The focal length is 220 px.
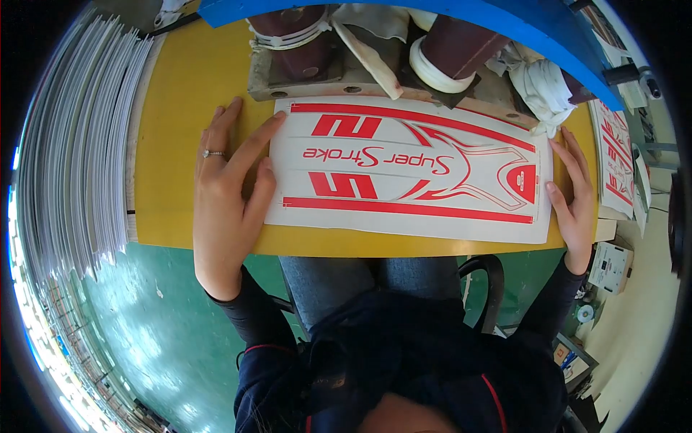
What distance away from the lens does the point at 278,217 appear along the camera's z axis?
0.187 m

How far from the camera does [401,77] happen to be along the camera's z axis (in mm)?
135

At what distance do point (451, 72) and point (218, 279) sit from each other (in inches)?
9.61

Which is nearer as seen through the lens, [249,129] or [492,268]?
[249,129]

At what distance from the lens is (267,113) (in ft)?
0.601

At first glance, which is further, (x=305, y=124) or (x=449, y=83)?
(x=305, y=124)

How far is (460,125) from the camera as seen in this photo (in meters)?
0.179

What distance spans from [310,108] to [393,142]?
8.1 centimetres

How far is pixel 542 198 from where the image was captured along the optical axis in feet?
0.612

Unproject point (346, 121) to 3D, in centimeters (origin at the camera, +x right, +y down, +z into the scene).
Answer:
(-0.2, -8.9, 17.9)

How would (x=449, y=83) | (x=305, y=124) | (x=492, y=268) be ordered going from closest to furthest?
(x=449, y=83), (x=305, y=124), (x=492, y=268)

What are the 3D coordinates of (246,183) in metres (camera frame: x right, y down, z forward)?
(-0.087, -0.034, 0.172)

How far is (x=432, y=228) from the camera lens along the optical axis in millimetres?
192

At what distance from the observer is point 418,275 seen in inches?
16.06

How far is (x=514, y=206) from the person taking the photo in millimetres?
189

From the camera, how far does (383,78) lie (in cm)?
12.2

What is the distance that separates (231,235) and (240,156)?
6.3 cm

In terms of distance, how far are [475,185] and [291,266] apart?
36.4 cm

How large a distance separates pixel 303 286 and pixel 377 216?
0.303 m

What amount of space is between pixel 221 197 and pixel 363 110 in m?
0.139

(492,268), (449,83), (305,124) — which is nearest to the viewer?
(449,83)

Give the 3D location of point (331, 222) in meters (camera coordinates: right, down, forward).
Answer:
(-0.015, -0.001, 0.189)

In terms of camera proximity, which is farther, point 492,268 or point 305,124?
point 492,268
